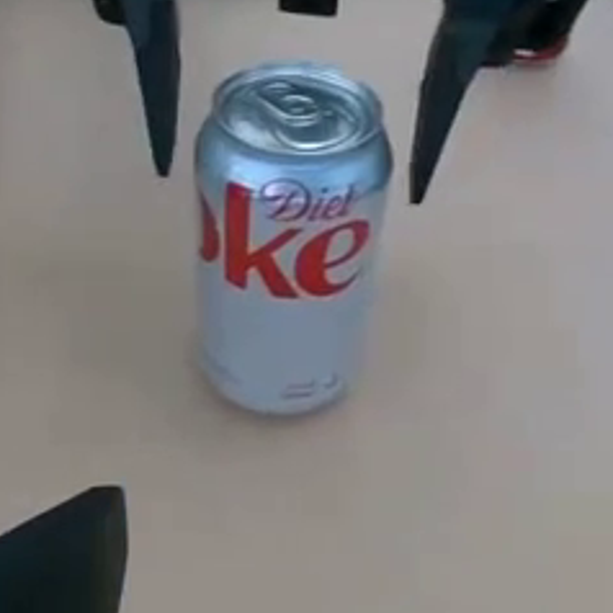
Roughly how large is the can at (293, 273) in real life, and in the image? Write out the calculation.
Actual span ≈ 12.7 cm
Endpoints: (293, 63), (293, 413)
Span in pixels = 413 − 63 = 350 px
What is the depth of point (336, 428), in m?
0.33
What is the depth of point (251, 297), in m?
0.28
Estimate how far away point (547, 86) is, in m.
0.52
